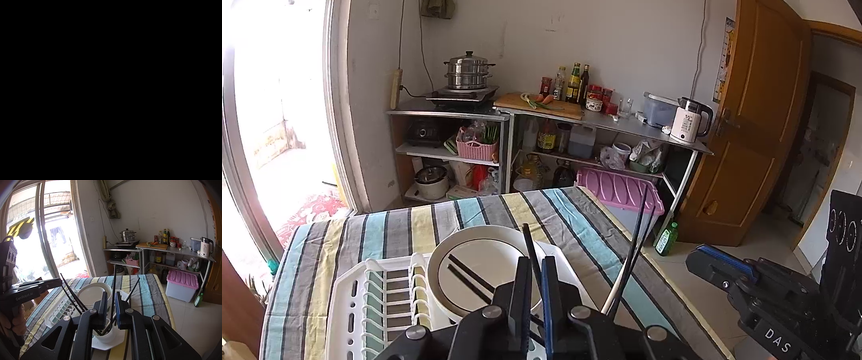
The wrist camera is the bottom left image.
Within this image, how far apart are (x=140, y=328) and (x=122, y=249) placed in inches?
50.31

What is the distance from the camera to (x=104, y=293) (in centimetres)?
11.2

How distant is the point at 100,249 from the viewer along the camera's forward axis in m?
1.509

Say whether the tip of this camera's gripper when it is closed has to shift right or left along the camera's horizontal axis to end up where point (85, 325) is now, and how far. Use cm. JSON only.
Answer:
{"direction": "left", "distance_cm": 2.1}

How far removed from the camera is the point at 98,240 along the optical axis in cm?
142.0

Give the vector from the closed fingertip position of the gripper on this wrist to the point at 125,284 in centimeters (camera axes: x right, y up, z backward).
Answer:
(8.6, -2.7, -35.2)

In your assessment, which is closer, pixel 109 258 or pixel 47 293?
pixel 47 293

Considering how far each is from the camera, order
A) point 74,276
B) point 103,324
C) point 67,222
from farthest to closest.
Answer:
point 67,222 → point 74,276 → point 103,324

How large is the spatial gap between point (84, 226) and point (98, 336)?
55.45 inches

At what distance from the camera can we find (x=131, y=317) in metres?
0.070

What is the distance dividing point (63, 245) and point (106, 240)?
1.973m

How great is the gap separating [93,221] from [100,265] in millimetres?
841

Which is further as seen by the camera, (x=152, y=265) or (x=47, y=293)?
(x=152, y=265)

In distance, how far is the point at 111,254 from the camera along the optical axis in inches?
65.63

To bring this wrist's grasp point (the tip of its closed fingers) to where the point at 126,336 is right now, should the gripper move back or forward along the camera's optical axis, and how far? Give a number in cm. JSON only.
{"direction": "forward", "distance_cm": 9.3}

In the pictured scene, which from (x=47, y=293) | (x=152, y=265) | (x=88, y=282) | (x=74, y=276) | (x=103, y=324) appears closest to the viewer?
(x=103, y=324)

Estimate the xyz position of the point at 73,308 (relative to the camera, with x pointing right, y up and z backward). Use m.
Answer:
(-0.178, -0.171, -0.358)

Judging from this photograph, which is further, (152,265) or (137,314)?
(152,265)

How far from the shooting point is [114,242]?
1713mm

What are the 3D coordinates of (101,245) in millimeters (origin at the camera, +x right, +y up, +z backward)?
(-159, 511, -1499)

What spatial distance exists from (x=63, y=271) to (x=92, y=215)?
2326 millimetres

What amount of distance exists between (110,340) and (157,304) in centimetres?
23.8

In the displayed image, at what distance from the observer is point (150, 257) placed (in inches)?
52.69

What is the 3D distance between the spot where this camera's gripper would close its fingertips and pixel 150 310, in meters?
0.256

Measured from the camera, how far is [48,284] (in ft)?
0.436

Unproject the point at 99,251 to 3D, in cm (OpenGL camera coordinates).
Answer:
(-19.1, 39.7, -151.0)

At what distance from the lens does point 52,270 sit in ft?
3.506
